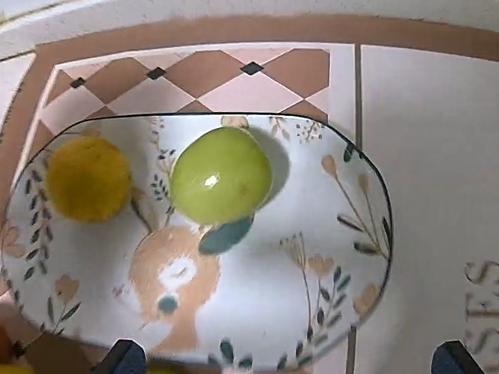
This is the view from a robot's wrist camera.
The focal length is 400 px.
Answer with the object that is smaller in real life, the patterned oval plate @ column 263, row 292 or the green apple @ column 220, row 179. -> green apple
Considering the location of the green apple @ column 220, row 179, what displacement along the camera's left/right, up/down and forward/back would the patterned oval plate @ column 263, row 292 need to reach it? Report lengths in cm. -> 2.1 to the left; 6.4 up; 3.0 back
